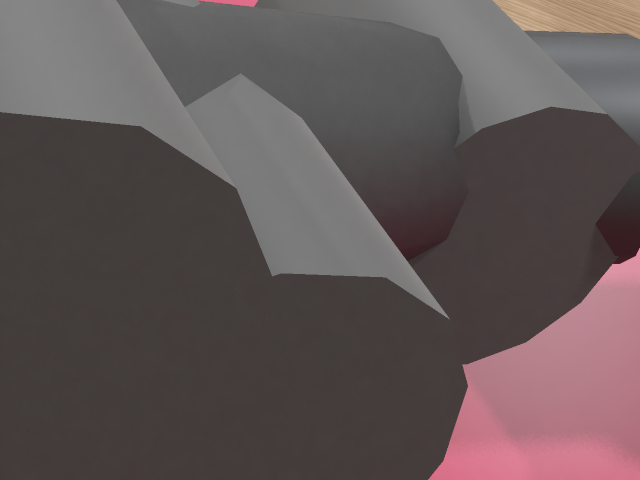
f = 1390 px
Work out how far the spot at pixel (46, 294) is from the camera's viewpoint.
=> 0.226 metres
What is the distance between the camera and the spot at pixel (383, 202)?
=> 0.363 metres
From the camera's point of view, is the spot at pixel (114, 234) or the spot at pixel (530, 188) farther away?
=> the spot at pixel (530, 188)
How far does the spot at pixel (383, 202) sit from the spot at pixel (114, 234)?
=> 0.148 metres
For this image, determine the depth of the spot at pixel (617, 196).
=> 0.444 metres
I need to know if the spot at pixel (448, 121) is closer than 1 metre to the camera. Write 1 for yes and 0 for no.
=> 1
